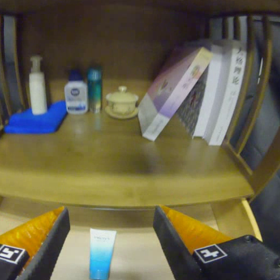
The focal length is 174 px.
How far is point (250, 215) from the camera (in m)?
0.195
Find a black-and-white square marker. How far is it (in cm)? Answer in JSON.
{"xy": [9, 254], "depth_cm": 5.7}
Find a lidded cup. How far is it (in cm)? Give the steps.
Position in the image: (121, 102)
Endpoints: (106, 101), (136, 103)
Size in pixels = √((136 − 106)² + (103 − 101)²) = 30 px
True size ≈ 7.5 cm
Depth = focal length × true size ÷ size in pixels = 174 × 7.5 ÷ 30 = 43.5 cm
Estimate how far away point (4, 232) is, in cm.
24.3
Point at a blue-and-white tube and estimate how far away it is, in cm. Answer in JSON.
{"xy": [101, 254], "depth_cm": 23.0}
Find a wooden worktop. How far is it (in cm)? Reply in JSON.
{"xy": [109, 160], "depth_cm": 29.9}
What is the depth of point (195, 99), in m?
0.345
